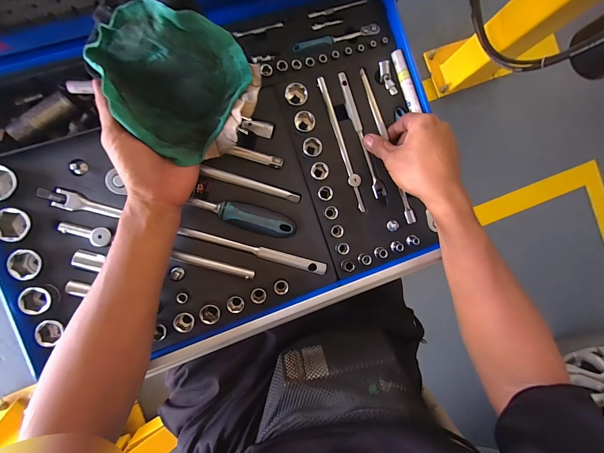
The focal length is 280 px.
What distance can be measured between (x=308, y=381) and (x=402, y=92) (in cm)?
41.1

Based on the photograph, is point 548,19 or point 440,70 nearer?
point 548,19

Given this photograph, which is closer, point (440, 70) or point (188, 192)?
point (188, 192)

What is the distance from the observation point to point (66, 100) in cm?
34.9

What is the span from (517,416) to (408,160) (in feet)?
0.932

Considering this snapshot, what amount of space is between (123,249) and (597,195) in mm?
1907

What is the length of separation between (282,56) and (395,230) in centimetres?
28.5

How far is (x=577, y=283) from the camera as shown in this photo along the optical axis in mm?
1337

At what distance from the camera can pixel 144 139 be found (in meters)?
0.294

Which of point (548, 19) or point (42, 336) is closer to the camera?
point (42, 336)

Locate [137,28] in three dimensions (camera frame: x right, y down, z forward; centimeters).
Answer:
(-15.4, -18.5, 25.9)

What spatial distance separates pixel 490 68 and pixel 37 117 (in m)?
1.534

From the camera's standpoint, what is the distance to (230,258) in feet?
1.211

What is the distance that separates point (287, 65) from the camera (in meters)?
0.366

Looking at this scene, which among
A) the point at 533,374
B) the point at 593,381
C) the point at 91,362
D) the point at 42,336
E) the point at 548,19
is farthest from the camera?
the point at 593,381

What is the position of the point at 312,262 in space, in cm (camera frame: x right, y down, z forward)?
(1.5, 4.9, 38.2)

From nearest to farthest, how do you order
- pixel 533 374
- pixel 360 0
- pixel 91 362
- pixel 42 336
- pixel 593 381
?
1. pixel 91 362
2. pixel 533 374
3. pixel 42 336
4. pixel 360 0
5. pixel 593 381

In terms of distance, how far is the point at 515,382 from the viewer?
0.308 metres

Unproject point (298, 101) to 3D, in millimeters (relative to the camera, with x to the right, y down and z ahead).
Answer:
(-5, -173, 384)

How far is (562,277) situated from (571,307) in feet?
0.458

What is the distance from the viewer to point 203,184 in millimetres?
380

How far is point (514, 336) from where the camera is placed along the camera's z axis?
0.298 m

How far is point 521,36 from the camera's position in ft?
2.889
